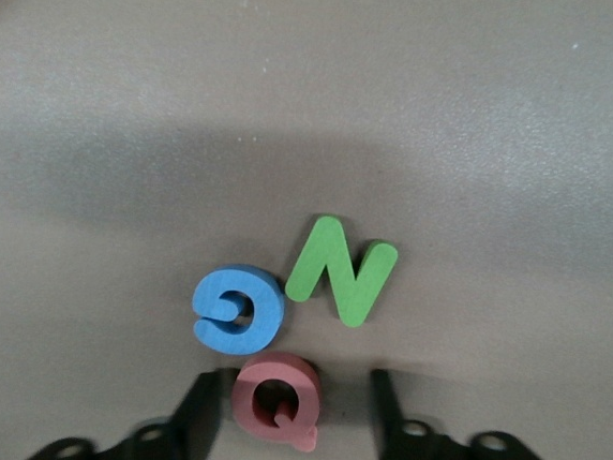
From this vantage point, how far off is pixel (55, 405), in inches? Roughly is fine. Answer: Approximately 6 inches
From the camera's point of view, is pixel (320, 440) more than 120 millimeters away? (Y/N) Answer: Y
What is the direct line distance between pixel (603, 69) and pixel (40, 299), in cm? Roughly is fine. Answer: Approximately 21 centimeters
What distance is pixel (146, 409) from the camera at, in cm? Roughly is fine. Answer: Approximately 16 centimeters
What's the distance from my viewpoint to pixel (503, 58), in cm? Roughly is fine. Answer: Approximately 13 centimeters
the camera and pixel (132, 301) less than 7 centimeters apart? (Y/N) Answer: N
